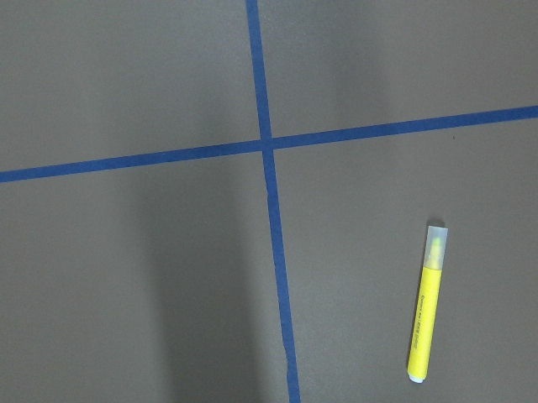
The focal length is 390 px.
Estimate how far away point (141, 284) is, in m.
0.359
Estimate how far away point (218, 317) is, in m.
0.355
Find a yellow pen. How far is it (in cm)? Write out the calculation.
Position in the image: (435, 239)
Edge pixels: (415, 381), (438, 226)
Span in pixels = √((438 - 415)² + (381 - 226)²) = 157 px
Real span ≈ 13.6 cm
Depth = focal length · real span / span in pixels = 390 · 13.6 / 157 = 33.8 cm
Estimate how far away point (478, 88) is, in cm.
32.9
